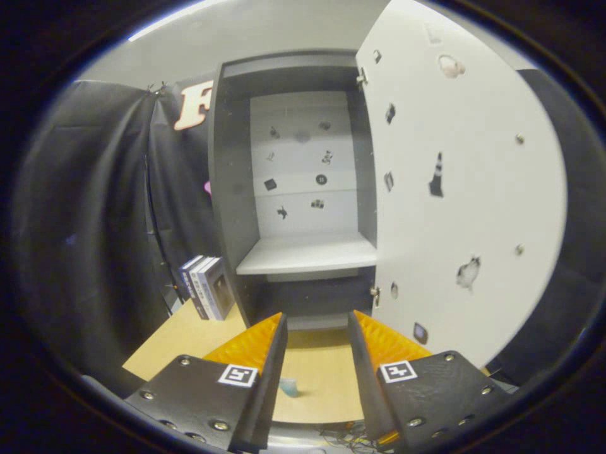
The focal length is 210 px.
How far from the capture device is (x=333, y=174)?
67.4 centimetres

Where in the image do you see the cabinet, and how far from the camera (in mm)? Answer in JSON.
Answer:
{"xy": [294, 189], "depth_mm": 685}

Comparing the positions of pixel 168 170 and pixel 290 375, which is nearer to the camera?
pixel 290 375

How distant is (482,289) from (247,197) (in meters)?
0.604

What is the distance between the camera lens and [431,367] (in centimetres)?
5.6

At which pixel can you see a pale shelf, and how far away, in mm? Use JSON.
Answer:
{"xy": [307, 252], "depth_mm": 534}

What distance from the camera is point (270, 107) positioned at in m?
0.629

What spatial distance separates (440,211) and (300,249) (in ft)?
1.341

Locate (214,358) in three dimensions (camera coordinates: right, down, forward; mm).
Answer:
(-48, 77, 79)

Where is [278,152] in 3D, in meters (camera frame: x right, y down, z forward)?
(-0.088, -0.291, 0.665)

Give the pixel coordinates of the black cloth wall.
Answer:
(98,221)

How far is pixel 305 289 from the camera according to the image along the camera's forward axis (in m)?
0.657

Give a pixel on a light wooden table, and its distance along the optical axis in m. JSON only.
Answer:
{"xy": [319, 372], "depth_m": 0.415}

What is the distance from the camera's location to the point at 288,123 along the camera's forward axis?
2.115 ft

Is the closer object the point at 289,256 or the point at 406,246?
the point at 406,246

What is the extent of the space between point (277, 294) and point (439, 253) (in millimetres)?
547

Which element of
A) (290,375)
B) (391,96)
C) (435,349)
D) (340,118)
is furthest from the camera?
(340,118)

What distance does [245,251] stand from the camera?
1.791 feet

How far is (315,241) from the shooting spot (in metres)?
0.622

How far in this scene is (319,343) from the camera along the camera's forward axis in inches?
21.02

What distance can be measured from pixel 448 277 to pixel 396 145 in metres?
0.240
